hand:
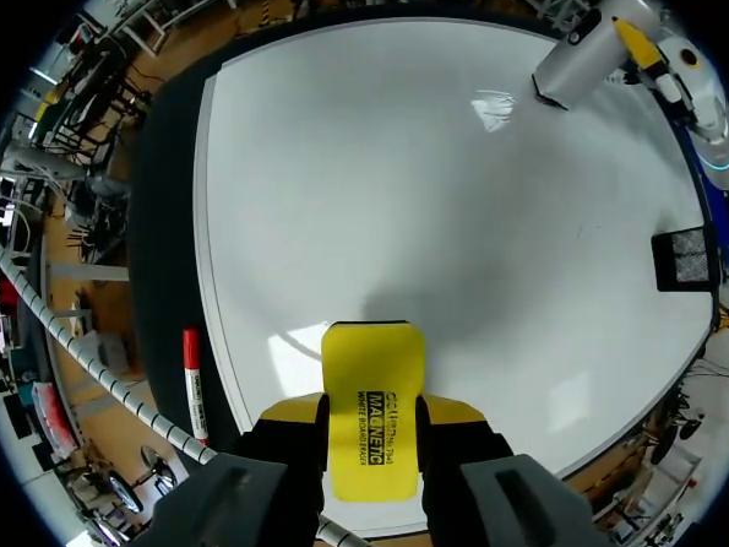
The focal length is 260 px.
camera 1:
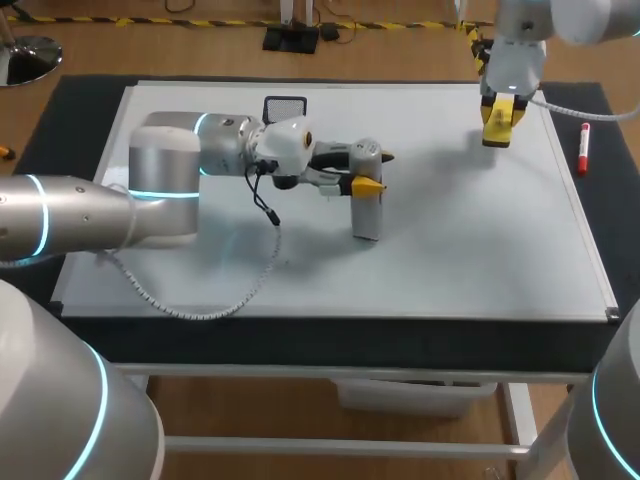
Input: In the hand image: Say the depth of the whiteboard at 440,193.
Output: roughly 7.4 inches
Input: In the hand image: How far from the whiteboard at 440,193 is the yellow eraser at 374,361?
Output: roughly 5.5 inches
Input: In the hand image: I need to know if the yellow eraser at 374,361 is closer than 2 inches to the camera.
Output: no
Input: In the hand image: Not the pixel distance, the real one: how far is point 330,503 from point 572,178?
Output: roughly 15.6 inches
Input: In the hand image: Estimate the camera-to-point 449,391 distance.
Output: roughly 7.0 inches
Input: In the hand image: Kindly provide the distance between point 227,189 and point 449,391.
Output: roughly 9.9 inches
